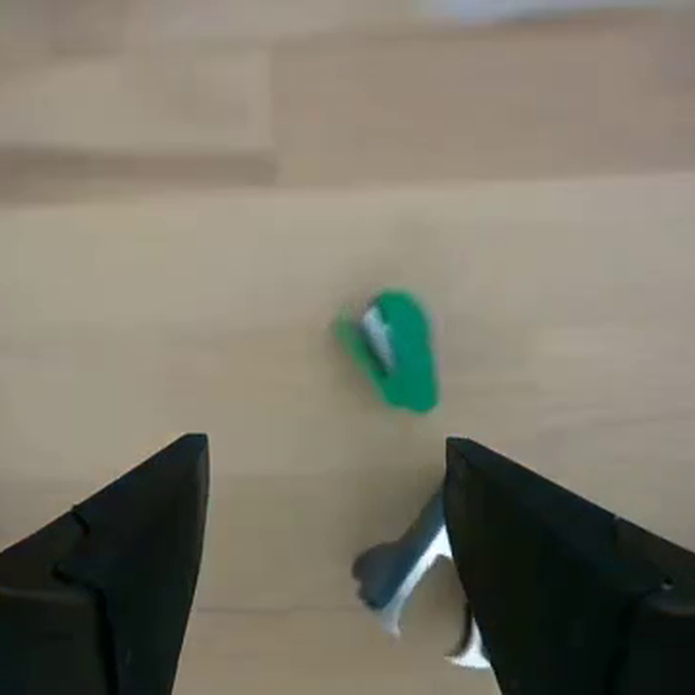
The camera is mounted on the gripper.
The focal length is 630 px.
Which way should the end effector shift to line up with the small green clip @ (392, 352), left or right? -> right
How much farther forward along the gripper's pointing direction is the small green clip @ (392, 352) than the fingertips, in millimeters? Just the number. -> 85
